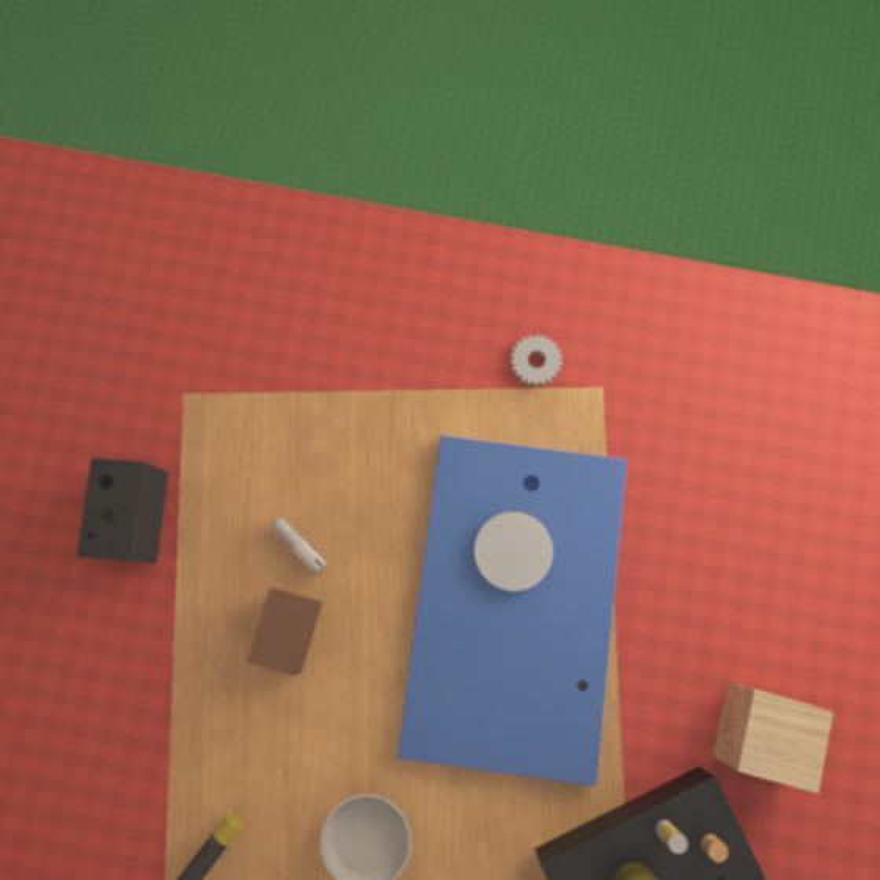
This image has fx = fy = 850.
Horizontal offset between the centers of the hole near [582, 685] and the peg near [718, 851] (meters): 0.115 meters
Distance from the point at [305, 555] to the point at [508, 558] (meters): 0.135 meters
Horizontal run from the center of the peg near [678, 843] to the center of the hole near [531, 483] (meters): 0.227 meters
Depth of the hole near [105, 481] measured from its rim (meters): 0.009 meters
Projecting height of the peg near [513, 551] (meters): 0.007 meters
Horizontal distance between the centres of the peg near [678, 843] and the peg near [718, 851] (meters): 0.029 meters
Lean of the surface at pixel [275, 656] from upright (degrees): 90 degrees
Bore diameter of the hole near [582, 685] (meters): 0.007 meters
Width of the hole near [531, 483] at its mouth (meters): 0.011 meters
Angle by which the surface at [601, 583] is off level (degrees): 0 degrees
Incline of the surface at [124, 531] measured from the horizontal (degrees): 0 degrees
